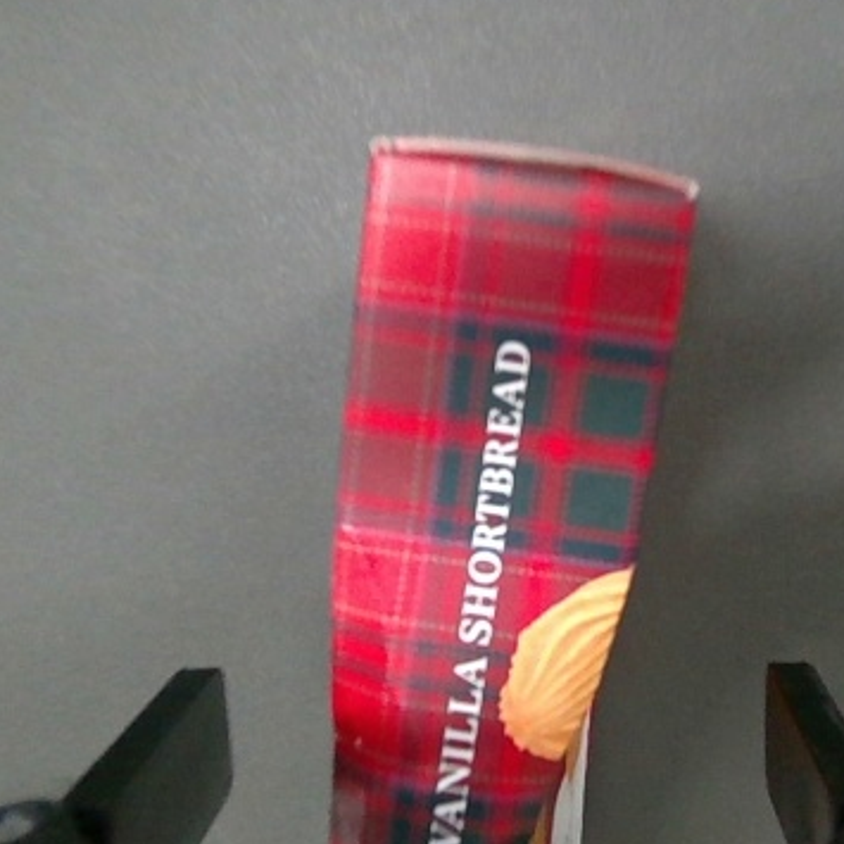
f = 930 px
Straight-line range from the fingertips to the red cookie box near (505, 507): 5.8 centimetres.
